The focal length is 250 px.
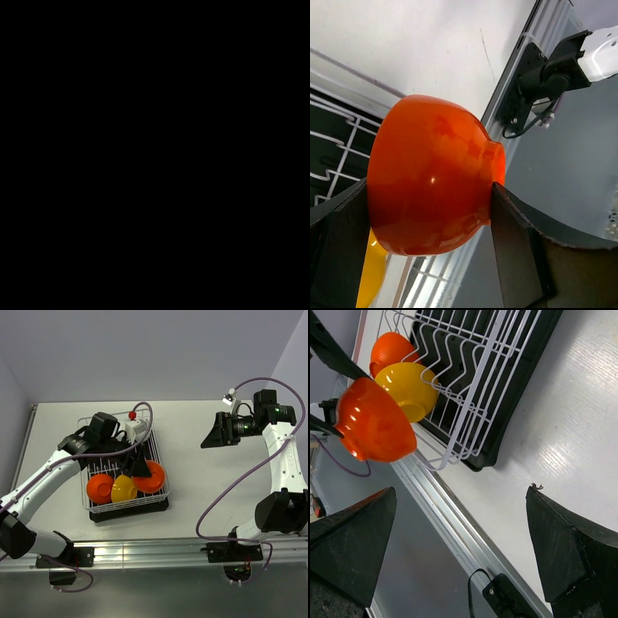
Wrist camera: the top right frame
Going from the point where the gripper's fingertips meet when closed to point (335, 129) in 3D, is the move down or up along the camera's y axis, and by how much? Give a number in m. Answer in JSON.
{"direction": "up", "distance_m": 0.049}

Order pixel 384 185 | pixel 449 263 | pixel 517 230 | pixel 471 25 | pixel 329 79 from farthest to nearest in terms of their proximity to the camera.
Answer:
pixel 471 25, pixel 449 263, pixel 329 79, pixel 384 185, pixel 517 230

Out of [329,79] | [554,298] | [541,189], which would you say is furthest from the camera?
[541,189]

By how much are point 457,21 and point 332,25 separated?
21.5 centimetres

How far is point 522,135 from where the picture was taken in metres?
0.535

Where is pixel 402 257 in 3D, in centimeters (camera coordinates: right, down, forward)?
(-9.5, 15.9, 37.8)

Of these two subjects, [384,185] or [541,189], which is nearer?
[384,185]

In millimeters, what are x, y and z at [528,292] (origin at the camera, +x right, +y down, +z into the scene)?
(20, 44, 80)

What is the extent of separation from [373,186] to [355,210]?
2.0cm

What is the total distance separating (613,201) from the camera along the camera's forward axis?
75.3cm

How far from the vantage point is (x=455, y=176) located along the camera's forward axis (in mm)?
130

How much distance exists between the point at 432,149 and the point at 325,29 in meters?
0.306

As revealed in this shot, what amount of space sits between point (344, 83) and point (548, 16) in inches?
19.56

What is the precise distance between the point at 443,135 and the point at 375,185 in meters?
0.043

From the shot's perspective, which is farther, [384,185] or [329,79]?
[329,79]

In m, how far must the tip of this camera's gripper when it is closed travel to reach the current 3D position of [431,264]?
0.309

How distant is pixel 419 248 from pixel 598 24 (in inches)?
29.67

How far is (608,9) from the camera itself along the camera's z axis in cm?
63.1

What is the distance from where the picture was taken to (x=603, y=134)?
28.54 inches

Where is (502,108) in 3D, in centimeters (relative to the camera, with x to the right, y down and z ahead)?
(7.4, -8.7, 49.3)

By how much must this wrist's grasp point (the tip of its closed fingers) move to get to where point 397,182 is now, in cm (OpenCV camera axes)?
(-1.5, -0.4, -2.4)

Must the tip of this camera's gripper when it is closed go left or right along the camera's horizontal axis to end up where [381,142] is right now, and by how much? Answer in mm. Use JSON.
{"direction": "left", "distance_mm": 25}

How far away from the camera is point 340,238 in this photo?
0.301 ft

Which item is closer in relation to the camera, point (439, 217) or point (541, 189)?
point (439, 217)

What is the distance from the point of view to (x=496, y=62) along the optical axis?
50.2 cm

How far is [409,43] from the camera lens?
1.289 feet

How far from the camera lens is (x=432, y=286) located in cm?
40.9
